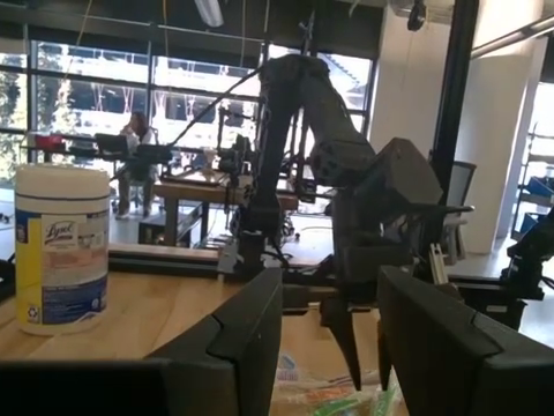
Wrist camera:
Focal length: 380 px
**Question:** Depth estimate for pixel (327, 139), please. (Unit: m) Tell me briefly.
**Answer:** 0.44 m from the camera.

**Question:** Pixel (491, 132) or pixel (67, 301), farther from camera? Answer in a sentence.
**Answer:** It would be pixel (491, 132).

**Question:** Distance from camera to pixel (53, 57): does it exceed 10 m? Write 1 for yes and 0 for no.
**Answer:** 0

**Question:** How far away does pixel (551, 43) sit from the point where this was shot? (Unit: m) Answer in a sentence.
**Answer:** Pixel (551, 43) sits about 4.36 m away.

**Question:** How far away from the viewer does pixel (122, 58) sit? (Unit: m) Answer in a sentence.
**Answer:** That's 4.51 m.

